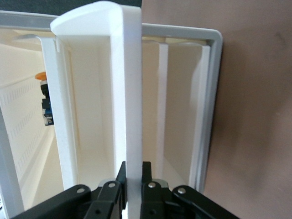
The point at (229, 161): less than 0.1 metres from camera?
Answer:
Nope.
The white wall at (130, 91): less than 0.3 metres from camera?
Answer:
Yep.
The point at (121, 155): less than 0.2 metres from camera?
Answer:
Yep.
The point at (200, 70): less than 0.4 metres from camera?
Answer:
Yep.
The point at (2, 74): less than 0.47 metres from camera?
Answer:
Yep.
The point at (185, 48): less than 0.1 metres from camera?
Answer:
Nope.
